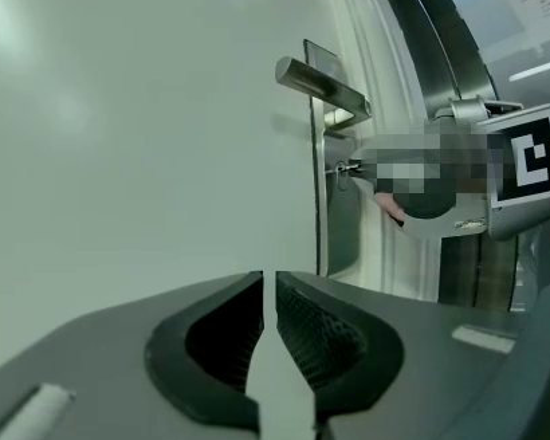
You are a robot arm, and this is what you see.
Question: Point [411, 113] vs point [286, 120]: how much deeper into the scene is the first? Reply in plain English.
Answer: It's 7.6 centimetres farther away.

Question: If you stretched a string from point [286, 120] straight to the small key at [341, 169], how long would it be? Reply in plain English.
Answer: 9.5 centimetres

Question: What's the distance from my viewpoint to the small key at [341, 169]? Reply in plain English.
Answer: 24.4 centimetres.

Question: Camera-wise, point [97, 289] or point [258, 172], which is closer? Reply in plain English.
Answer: Point [97, 289], it seems.

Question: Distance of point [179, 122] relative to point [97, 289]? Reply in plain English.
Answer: The distance is about 14.6 centimetres.

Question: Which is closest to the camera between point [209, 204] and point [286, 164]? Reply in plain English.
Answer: That's point [209, 204].

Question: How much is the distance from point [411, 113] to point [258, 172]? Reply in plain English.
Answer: It comes to 29.9 centimetres.

